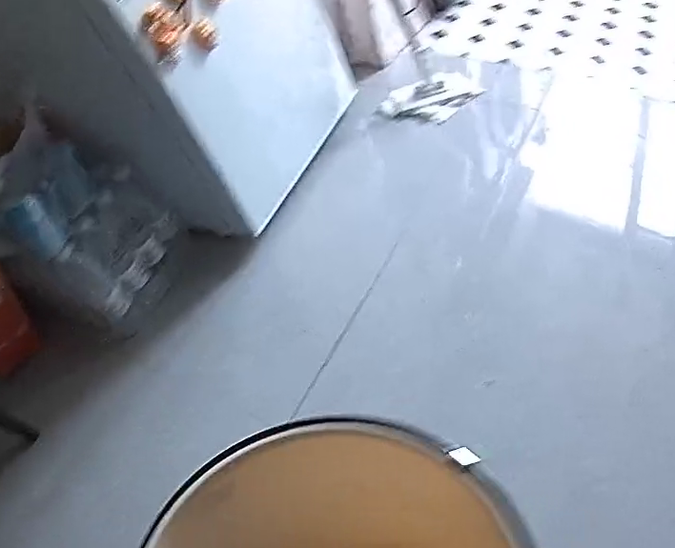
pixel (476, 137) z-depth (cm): 111.0
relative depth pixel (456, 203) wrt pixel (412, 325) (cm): 14.0
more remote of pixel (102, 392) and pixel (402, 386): pixel (102, 392)
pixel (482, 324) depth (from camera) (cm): 84.1
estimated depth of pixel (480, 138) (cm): 110.6
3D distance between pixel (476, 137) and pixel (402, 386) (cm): 55.5
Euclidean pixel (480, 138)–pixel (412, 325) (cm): 45.2
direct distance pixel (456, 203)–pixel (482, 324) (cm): 25.7
